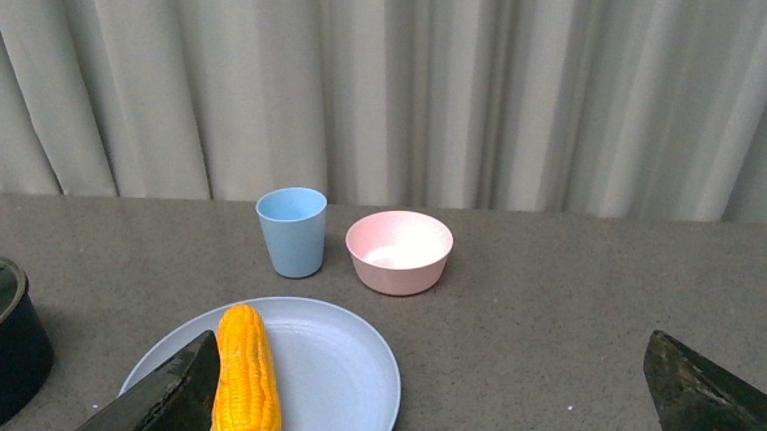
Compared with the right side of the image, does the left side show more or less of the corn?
More.
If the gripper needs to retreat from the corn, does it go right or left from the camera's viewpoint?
Right.
